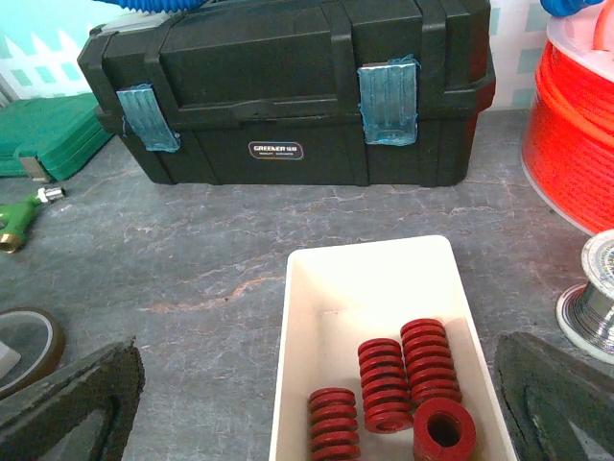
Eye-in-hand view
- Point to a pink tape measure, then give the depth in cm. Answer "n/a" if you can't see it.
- n/a
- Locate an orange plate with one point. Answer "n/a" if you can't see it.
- n/a
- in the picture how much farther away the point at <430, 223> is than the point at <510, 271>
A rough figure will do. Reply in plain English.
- Around 5cm, I think.
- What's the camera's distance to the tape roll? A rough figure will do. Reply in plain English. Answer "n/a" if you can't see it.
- Roughly 35cm from the viewpoint.
